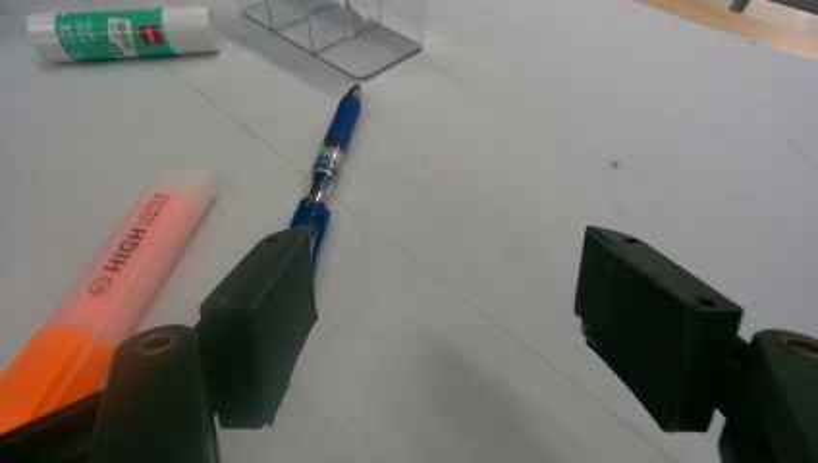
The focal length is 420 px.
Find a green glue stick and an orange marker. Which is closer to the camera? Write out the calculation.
Green glue stick: at (89, 35), depth ≈ 23.5 cm
Orange marker: at (54, 373), depth ≈ 12.2 cm
Compare the depths: 12.2 < 23.5
Answer: orange marker
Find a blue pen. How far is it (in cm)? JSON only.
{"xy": [311, 217], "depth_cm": 16.9}
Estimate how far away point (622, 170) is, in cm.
20.7
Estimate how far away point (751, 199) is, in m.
0.198
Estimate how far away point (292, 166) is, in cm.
20.1
